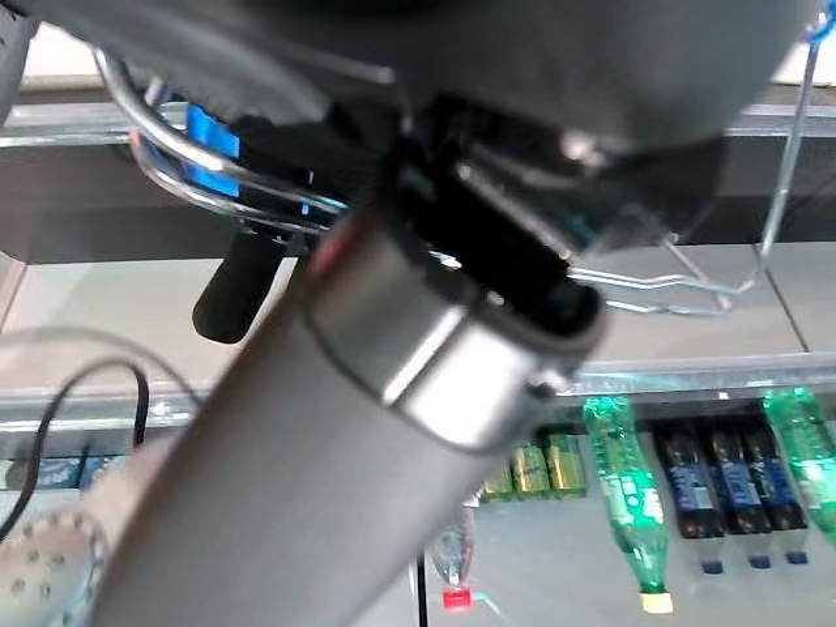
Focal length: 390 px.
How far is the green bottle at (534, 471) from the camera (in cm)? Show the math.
Actual span ≈ 5.7 cm
Edge pixels: (514, 475), (547, 469)
Span in the image = √((547 − 514)² + (475 − 469)²) = 34 px
Distance from the camera = focal length × actual span / span in the image = 390 × 5.7 / 34 = 65.4 cm
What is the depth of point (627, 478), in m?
0.448
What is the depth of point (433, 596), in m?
0.613
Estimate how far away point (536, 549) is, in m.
0.640
